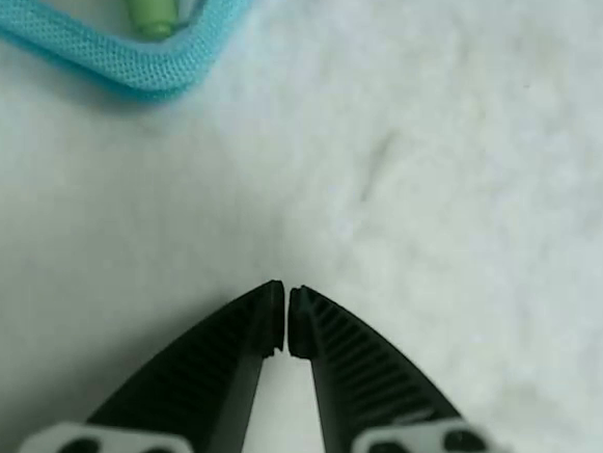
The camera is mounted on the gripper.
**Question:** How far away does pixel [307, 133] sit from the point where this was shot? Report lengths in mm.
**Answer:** 146 millimeters.

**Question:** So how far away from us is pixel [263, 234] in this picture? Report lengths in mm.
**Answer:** Estimated at 143 millimeters.

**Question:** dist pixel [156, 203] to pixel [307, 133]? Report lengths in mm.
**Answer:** It comes to 51 millimeters.

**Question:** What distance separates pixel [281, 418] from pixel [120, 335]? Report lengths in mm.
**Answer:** About 53 millimeters.

